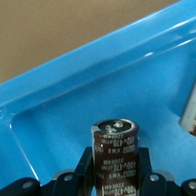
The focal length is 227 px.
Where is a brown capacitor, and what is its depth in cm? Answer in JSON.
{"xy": [115, 141], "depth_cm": 12.9}
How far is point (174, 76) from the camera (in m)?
0.164
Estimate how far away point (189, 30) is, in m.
0.147
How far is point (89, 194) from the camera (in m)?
0.138
